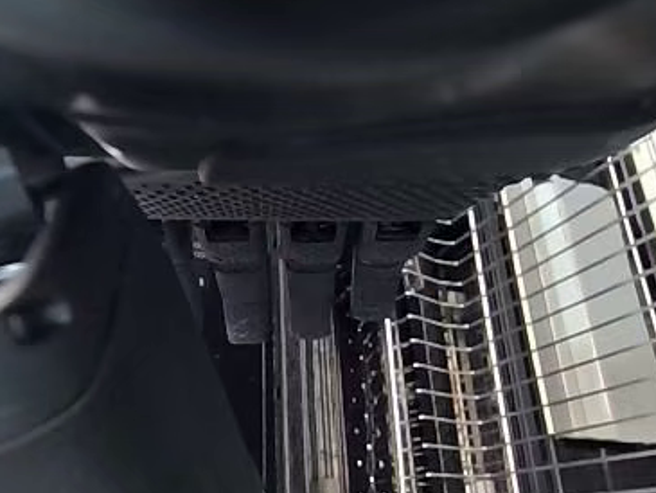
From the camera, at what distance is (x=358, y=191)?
0.310 ft

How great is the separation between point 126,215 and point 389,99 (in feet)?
0.11

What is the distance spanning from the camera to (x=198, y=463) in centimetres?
6.7

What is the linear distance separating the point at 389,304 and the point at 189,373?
0.10 m

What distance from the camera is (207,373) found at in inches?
2.87

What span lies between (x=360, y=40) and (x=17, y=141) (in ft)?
0.12

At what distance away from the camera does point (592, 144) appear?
0.226 ft

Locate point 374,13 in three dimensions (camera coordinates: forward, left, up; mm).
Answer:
(50, -4, 21)

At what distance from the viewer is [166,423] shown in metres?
0.06

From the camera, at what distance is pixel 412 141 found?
65 mm

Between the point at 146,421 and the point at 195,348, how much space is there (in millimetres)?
13

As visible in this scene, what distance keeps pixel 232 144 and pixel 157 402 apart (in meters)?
0.03

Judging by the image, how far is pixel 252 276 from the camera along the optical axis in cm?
14.4

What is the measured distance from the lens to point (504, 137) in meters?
0.07

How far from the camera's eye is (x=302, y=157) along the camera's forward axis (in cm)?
6.4

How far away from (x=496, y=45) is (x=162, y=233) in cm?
8.0

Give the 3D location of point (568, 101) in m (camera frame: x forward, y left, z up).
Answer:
(0.063, -0.026, 0.016)

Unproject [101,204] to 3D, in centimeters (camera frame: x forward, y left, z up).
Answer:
(5.9, 2.5, 0.5)
